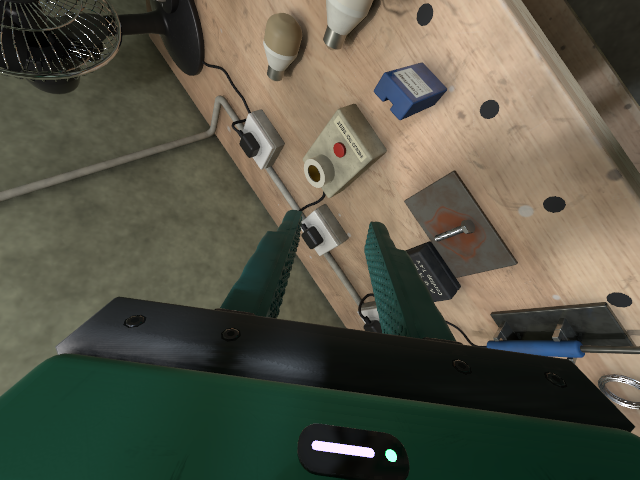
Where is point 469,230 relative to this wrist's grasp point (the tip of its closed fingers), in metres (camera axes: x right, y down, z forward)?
(0.177, -0.005, 0.145)

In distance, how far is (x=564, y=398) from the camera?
0.07 m

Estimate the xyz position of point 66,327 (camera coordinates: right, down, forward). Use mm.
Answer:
(-471, 163, 524)

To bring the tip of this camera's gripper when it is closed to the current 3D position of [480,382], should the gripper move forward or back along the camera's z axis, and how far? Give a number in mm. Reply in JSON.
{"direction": "back", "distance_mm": 141}

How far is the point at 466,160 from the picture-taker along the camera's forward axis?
0.34 meters

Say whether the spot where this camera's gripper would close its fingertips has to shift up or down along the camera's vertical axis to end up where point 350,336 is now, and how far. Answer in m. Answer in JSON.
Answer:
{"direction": "down", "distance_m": 0.032}

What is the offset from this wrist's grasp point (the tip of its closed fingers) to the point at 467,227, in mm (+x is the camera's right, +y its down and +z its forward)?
(174, -9, 145)

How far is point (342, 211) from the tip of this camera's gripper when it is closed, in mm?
342

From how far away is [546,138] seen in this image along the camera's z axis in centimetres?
27.3

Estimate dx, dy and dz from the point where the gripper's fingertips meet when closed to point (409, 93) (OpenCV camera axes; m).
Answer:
(0.078, -0.138, 0.070)

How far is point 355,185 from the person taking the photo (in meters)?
0.49

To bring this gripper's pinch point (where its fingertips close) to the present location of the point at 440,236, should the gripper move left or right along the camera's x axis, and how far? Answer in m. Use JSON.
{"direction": "right", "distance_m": 0.158}

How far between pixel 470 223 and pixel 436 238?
0.175 feet

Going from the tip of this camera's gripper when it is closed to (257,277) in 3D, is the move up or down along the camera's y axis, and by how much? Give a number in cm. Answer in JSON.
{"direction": "down", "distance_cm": 2.2}

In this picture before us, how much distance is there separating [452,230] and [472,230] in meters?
0.03

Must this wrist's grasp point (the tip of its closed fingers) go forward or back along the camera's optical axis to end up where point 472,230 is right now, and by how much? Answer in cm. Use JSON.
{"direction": "forward", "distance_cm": 14.7}

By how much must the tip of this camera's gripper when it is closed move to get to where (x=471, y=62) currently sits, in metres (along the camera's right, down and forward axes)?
(0.144, -0.174, 0.079)

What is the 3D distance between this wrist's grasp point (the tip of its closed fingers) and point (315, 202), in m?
0.38

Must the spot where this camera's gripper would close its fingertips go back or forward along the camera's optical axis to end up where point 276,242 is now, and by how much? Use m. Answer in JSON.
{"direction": "back", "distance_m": 0.061}
